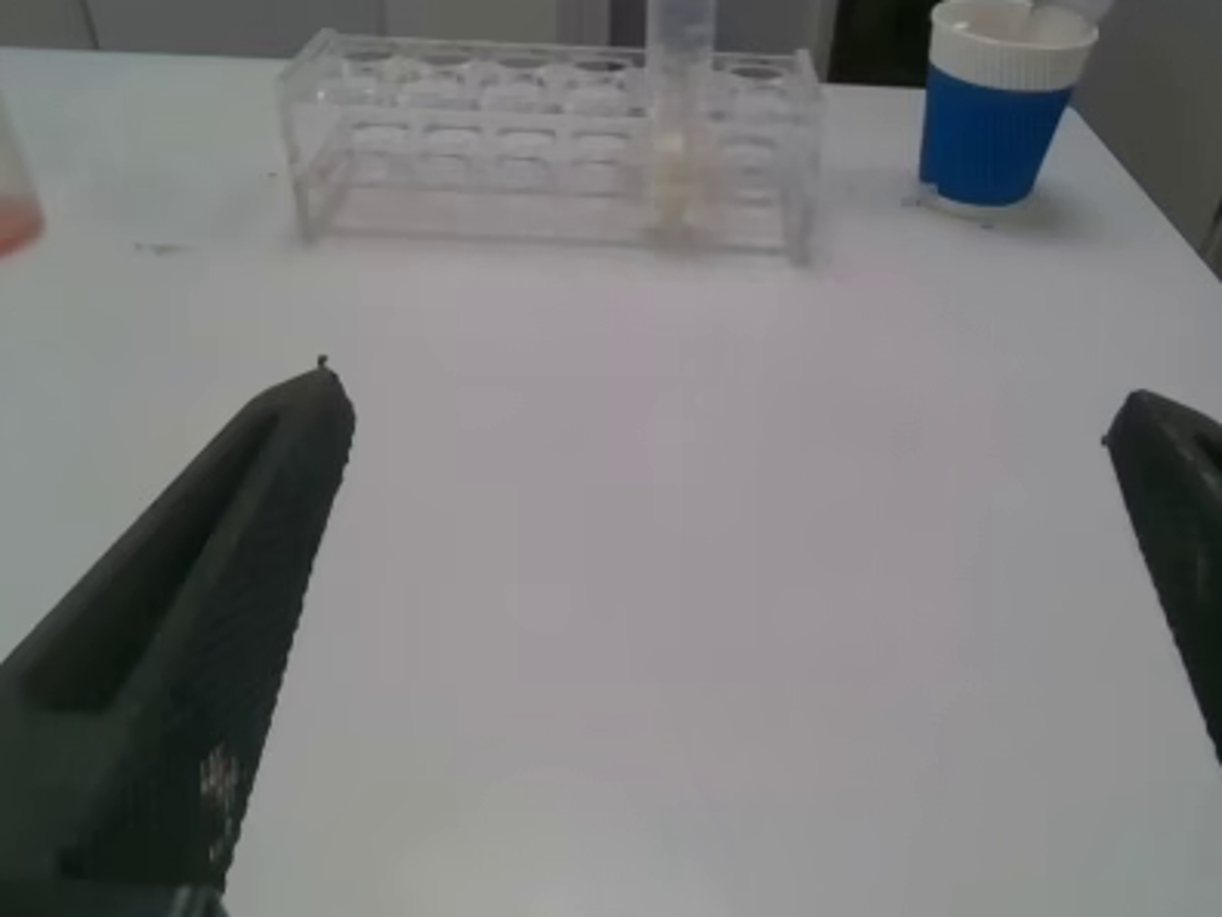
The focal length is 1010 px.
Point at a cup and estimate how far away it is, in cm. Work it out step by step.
Location: (1007, 66)
Edge pixels: (928, 100), (1060, 112)
Size in the image = sqrt((1060 - 928)^2 + (112 - 100)^2) = 133 px
Physical size: about 6.2 cm
Depth = focal length * physical size / size in the image = 1010 * 6.2 / 133 = 47.1 cm
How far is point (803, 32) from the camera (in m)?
1.169
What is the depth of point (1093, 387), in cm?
39.6
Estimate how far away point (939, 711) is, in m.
0.273
